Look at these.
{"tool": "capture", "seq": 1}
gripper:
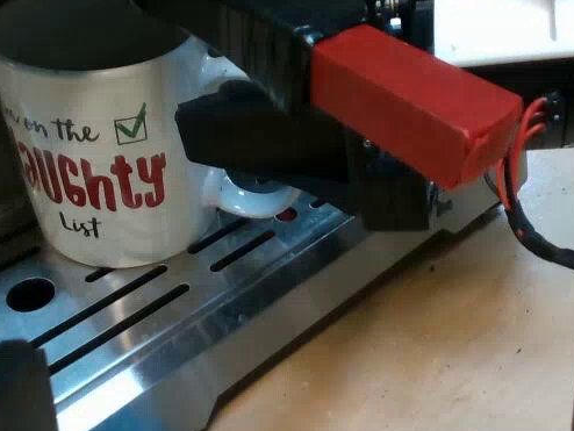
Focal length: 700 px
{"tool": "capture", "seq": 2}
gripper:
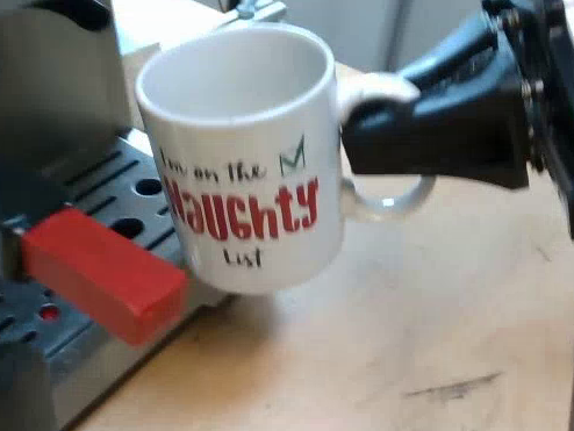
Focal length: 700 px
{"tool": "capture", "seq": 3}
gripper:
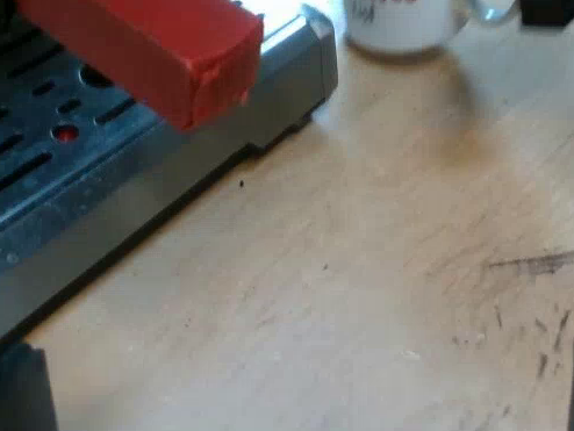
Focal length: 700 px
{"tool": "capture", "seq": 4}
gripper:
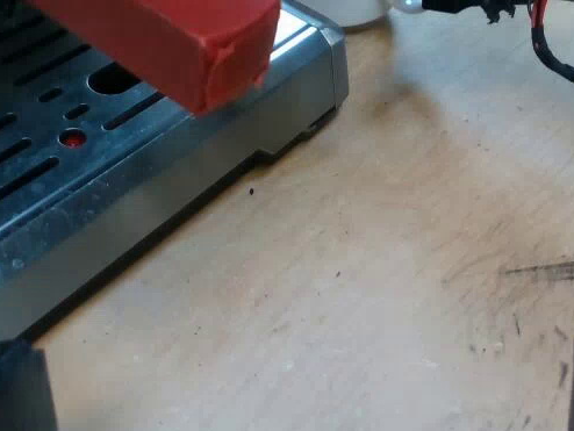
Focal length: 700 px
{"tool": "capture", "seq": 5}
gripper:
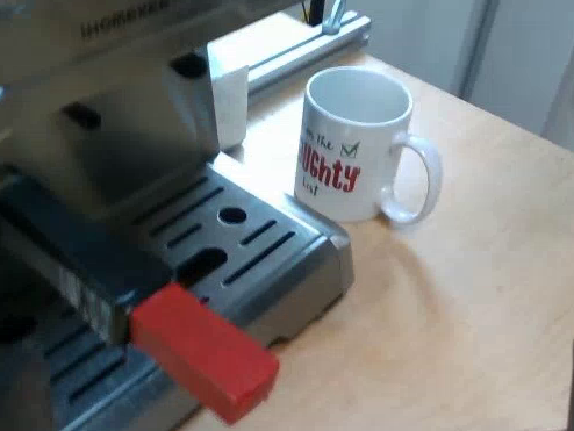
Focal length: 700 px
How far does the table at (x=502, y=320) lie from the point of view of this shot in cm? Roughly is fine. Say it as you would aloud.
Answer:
Forty-nine centimetres
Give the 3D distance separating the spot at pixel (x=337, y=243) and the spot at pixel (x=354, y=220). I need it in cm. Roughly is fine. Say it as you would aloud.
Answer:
Ten centimetres
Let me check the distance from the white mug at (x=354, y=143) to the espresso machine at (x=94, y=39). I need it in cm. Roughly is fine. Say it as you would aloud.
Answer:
Twenty-nine centimetres
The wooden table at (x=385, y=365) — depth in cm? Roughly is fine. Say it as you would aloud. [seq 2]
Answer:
Forty-three centimetres
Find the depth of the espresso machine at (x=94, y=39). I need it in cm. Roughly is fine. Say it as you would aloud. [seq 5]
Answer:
Twenty-four centimetres
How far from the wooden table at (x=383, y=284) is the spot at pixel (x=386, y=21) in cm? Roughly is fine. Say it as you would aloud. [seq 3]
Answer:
Seventeen centimetres
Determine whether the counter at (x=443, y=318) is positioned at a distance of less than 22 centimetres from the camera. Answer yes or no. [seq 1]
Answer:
No
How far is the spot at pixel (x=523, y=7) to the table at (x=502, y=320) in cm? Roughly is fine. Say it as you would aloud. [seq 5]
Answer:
Eighty-four centimetres
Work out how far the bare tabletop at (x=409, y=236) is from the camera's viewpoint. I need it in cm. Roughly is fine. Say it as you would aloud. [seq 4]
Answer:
Thirty-five centimetres
